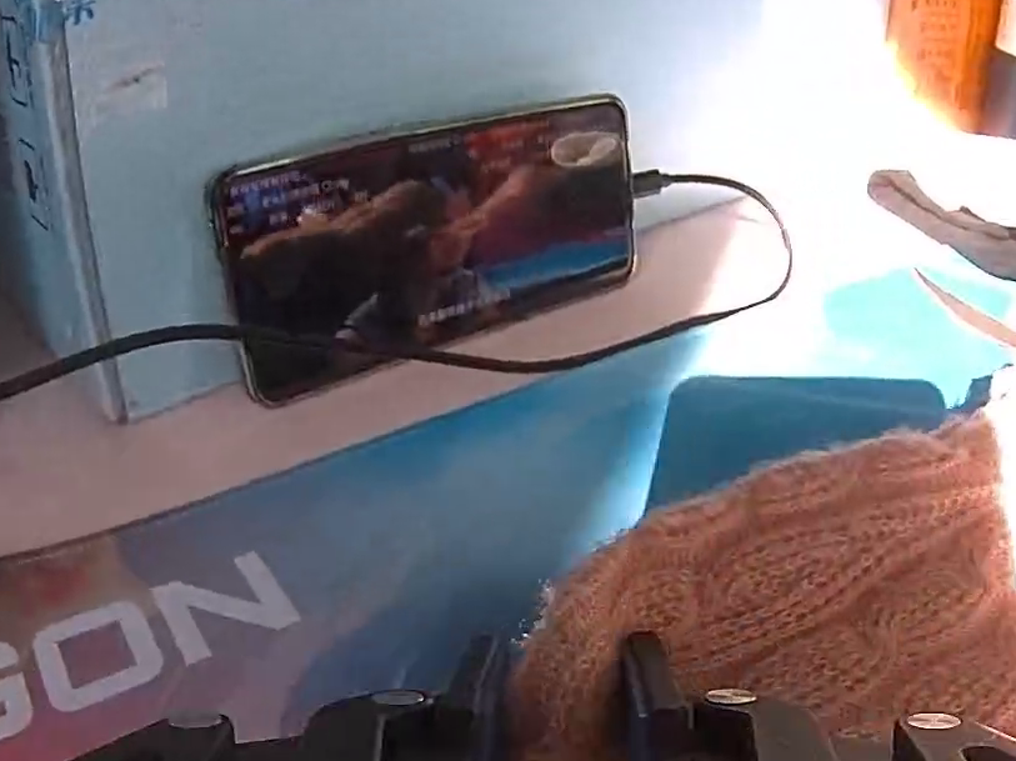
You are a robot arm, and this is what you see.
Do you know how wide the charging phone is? 2.8 inches.
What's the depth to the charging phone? 11.6 inches.
